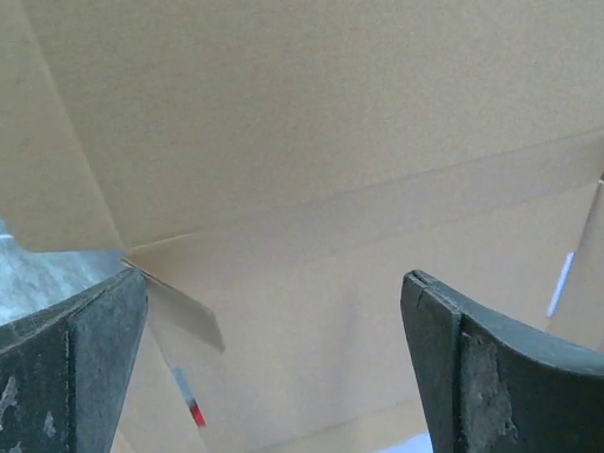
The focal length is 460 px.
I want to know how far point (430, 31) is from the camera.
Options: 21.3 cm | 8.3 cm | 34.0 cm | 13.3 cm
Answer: 13.3 cm
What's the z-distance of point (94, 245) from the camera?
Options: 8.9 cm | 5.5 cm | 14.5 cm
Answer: 14.5 cm
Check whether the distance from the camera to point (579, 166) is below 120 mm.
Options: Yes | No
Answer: No
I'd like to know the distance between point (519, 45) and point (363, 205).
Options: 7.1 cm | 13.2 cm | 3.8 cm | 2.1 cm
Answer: 7.1 cm
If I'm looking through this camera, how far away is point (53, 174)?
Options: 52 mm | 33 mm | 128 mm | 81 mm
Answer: 128 mm
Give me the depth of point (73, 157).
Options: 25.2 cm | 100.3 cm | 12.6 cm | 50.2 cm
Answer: 12.6 cm
